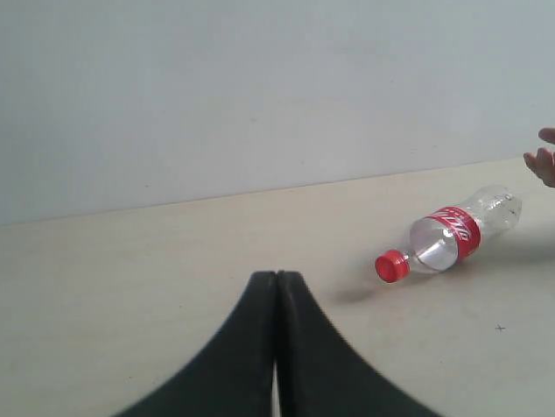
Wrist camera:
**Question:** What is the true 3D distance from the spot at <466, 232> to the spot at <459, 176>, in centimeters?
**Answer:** Best guess: 30.6 centimeters.

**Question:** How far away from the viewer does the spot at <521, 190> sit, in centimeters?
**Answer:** Approximately 69.7 centimeters.

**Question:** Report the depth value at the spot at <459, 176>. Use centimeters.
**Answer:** Maybe 75.4 centimeters.

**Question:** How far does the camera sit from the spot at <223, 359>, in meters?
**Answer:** About 0.075 meters.

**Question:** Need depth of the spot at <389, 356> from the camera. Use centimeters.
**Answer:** 38.9 centimeters.

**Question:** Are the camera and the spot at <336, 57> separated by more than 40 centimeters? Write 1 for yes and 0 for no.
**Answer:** 1

